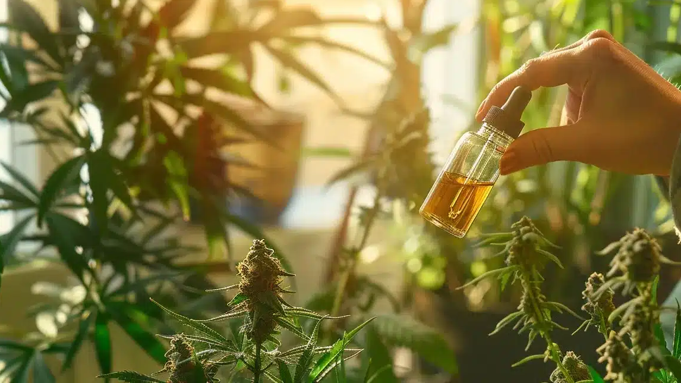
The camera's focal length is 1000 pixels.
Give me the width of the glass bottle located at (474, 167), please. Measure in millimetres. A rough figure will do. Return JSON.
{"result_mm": 33}
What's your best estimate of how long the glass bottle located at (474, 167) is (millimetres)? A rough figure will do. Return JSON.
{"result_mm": 102}
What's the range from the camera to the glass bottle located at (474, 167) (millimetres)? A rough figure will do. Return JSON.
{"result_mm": 641}
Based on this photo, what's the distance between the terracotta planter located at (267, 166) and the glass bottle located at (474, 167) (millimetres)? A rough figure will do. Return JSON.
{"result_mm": 930}
